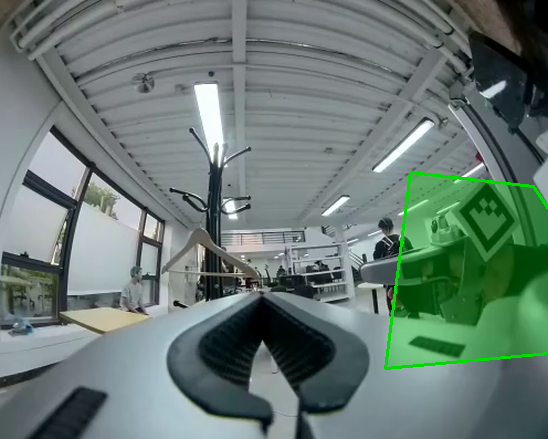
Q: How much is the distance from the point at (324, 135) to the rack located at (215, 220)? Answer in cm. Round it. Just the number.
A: 226
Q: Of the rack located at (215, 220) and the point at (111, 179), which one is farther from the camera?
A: point at (111, 179)
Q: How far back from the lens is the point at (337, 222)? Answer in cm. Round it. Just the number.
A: 477
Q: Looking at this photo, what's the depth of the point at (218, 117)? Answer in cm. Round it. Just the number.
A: 141
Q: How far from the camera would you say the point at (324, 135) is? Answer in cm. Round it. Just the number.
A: 224
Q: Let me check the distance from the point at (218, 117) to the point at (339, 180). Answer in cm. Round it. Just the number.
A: 254
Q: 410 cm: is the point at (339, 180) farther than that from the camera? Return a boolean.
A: False
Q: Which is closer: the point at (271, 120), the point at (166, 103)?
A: point at (166, 103)
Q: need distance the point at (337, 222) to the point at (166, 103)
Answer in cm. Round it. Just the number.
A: 475
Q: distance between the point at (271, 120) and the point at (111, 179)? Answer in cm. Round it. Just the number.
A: 273
